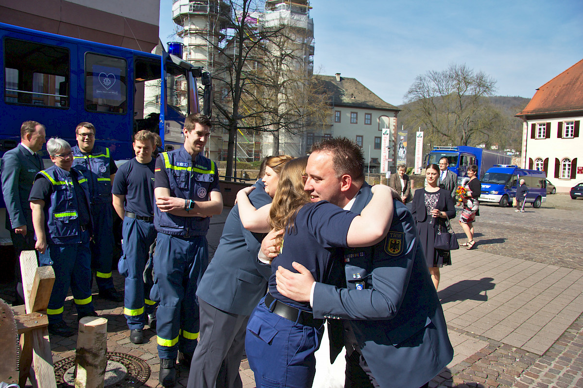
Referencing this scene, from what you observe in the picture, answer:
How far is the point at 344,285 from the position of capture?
6.02 feet

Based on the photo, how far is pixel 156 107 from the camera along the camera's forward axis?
8258 millimetres

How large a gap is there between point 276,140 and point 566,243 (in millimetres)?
28212

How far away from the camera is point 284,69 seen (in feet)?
80.7

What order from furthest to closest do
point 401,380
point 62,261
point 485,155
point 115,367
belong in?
point 485,155 → point 62,261 → point 115,367 → point 401,380

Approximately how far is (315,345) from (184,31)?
2104cm

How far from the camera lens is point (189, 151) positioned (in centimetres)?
352

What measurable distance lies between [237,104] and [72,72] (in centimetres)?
1344

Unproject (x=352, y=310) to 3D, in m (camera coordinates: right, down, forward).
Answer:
(0.26, 0.50, 1.66)

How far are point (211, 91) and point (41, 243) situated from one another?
482 centimetres

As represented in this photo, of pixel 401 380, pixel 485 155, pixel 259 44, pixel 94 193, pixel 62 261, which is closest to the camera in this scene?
pixel 401 380

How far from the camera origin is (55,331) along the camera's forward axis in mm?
3998

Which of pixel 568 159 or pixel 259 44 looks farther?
pixel 568 159

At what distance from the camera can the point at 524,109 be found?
45875 millimetres

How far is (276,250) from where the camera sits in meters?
1.98

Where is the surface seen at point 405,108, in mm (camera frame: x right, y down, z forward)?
(16980, -12744, 58312)

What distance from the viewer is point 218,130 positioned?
48469mm

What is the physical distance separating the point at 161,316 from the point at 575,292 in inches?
260

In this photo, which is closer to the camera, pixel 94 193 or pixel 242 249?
pixel 242 249

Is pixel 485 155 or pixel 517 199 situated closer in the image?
pixel 517 199

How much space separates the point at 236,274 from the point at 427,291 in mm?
1218

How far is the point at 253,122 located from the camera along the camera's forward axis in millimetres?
23688

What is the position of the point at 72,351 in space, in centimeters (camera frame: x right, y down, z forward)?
(-206, 149, 369)
